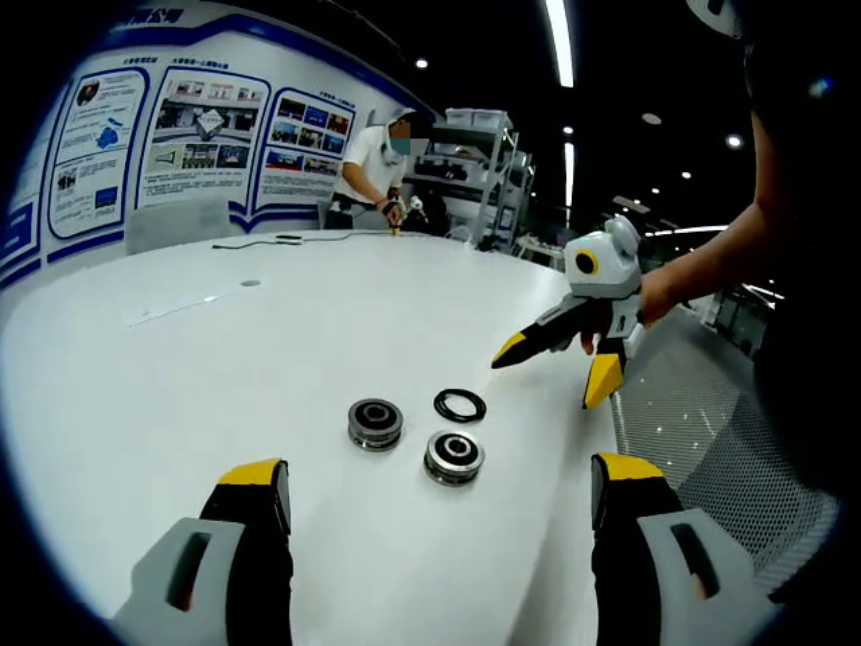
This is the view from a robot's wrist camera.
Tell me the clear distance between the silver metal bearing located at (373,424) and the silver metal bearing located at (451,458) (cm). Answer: 2cm
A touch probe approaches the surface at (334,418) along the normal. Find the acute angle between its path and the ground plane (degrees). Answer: 90°
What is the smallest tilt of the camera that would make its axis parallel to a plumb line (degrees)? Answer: 68°
